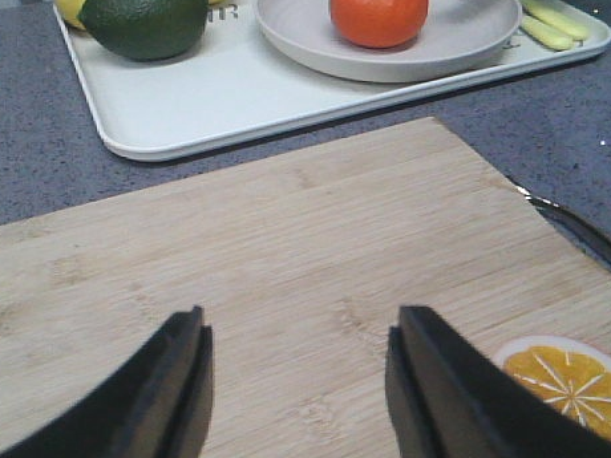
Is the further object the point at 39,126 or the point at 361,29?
the point at 361,29

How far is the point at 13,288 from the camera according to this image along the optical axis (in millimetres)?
282

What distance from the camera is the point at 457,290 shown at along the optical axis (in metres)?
0.284

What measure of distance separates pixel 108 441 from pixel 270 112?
1.160ft

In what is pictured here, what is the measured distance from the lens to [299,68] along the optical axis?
45.8 cm

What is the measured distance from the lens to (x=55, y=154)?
38.2 cm

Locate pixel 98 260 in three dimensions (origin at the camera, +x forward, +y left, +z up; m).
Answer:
(0.296, 0.094, -0.014)

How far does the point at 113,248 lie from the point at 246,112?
14.8cm

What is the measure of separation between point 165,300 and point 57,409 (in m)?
0.060

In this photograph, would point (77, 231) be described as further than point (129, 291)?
Yes

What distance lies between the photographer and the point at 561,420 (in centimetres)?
7.9

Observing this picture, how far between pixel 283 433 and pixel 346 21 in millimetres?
304

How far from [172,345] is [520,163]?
12.33 inches

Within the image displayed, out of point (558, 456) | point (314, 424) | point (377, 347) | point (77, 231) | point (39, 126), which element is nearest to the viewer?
point (558, 456)

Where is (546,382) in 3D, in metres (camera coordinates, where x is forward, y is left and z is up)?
(0.246, -0.089, -0.057)

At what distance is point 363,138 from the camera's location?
1.219ft

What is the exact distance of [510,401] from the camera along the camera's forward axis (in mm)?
83

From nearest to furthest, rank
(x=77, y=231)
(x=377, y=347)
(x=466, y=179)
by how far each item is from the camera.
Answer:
(x=377, y=347) < (x=77, y=231) < (x=466, y=179)

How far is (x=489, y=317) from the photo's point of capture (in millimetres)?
273

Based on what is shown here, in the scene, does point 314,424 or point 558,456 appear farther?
point 314,424

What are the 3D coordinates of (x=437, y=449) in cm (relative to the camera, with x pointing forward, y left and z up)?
(9.5, -1.9, -3.1)

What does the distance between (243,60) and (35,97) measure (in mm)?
144

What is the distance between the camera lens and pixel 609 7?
0.544 metres
